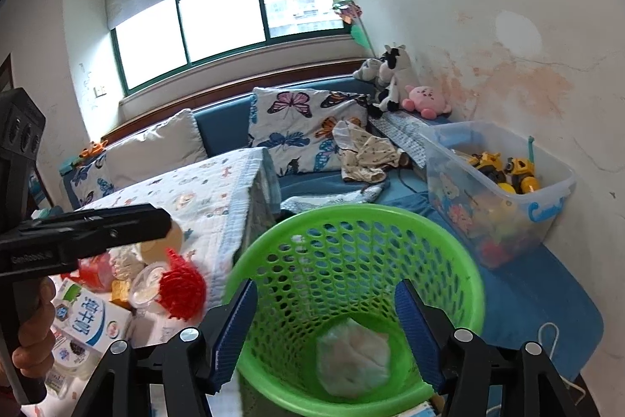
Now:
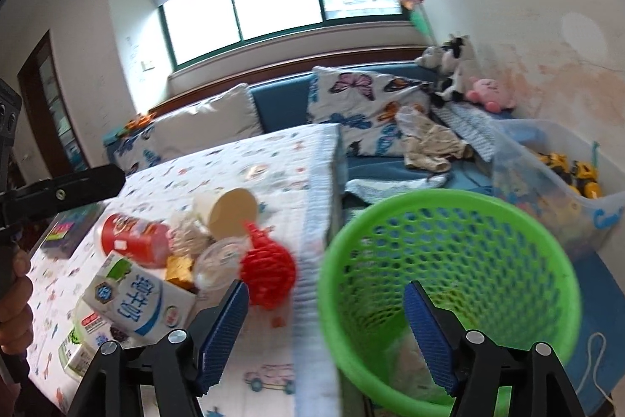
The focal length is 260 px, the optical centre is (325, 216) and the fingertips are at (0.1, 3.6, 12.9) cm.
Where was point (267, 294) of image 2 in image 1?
[178, 307]
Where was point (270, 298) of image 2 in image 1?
[182, 311]
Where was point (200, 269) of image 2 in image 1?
[135, 290]
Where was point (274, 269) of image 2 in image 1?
[184, 287]
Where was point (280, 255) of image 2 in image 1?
[190, 275]
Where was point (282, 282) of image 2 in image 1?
[191, 297]
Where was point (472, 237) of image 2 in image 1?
[380, 246]
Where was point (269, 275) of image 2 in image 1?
[180, 291]
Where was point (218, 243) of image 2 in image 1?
[148, 267]
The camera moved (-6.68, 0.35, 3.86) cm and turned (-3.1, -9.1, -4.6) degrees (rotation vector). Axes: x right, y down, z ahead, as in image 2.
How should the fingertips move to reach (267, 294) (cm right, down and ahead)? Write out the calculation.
In image 1: (178, 307)
Lens distortion: too large to triangulate
Estimated depth ≈ 20.1 cm
Right of the camera ≈ -4.7 cm
Down from the camera ≈ 6.3 cm
Offset = (right, down, depth) - fingertips = (-4.7, 6.3, 20.1) - (0.1, 3.6, 12.9) = (-4.8, 2.7, 7.2) cm
Is that point where the fingertips would close? no
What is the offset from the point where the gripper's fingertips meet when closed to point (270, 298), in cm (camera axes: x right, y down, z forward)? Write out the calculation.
In image 1: (182, 311)
Lens distortion: too large to triangulate
Estimated depth ≈ 20.0 cm
Right of the camera ≈ -4.5 cm
Down from the camera ≈ 6.6 cm
Offset = (right, down, depth) - fingertips = (-4.5, 6.6, 20.0) - (0.1, 3.6, 12.9) = (-4.6, 3.0, 7.1) cm
Is that point where the fingertips would close? no
